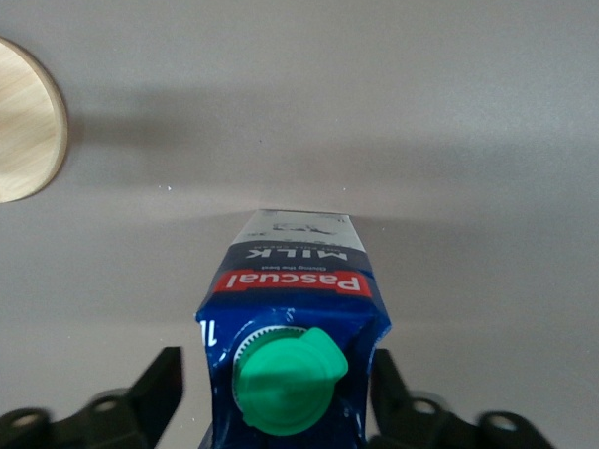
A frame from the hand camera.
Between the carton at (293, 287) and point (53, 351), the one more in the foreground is the carton at (293, 287).
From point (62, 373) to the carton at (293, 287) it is 30.5 centimetres.
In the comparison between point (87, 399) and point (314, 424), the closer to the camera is point (314, 424).
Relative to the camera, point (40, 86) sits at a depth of 26.9 centimetres.
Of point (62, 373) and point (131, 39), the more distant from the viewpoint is point (62, 373).
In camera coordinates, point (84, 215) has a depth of 29.9 centimetres.
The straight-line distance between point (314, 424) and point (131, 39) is 27.7 centimetres.
